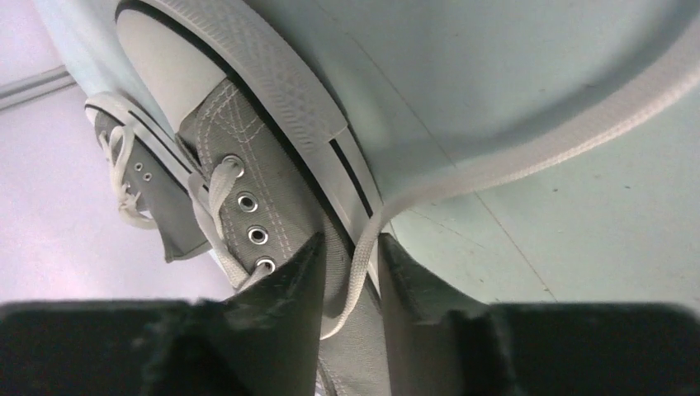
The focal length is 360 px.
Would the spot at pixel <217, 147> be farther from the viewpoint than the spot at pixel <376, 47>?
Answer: Yes.
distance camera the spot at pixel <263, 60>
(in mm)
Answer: 127 mm.
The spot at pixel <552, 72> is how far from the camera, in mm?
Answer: 81 mm.
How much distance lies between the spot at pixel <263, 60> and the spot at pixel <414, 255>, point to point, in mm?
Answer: 105 mm.
